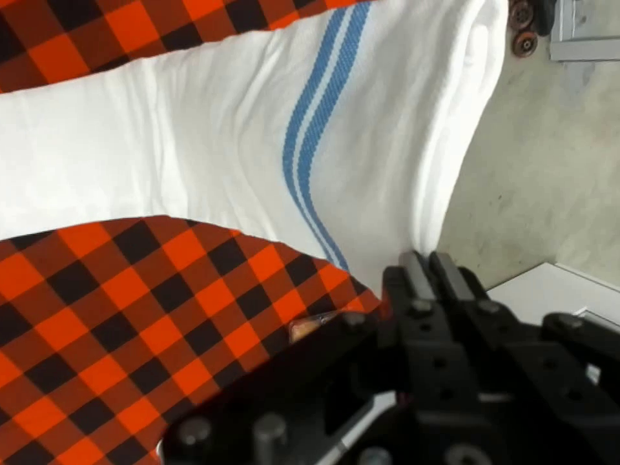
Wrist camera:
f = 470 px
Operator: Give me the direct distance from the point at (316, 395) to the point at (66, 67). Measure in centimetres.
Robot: Approx. 50 cm
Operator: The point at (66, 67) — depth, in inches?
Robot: Approx. 19 in
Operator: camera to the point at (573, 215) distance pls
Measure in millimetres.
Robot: Approx. 1753 mm
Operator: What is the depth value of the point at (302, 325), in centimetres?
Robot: Approx. 68 cm
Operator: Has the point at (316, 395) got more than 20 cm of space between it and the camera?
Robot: No
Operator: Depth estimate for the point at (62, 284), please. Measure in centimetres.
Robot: Approx. 55 cm
